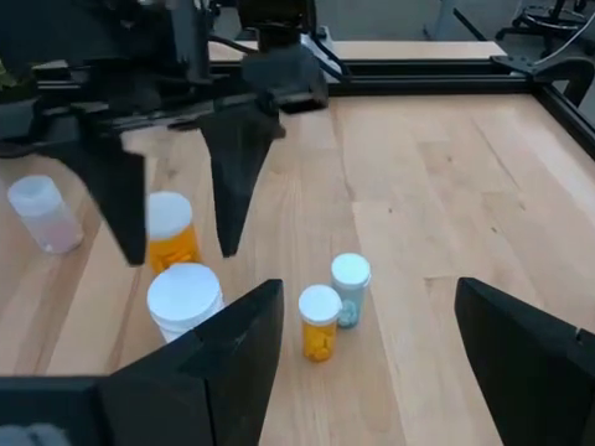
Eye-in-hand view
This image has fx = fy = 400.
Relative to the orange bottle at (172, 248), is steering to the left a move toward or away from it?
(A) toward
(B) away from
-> (A)
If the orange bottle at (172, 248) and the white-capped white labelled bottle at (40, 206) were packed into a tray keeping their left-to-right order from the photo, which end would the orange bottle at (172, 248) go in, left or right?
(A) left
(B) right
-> (B)
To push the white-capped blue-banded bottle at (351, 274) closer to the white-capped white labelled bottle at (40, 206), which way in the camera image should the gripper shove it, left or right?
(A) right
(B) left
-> (B)
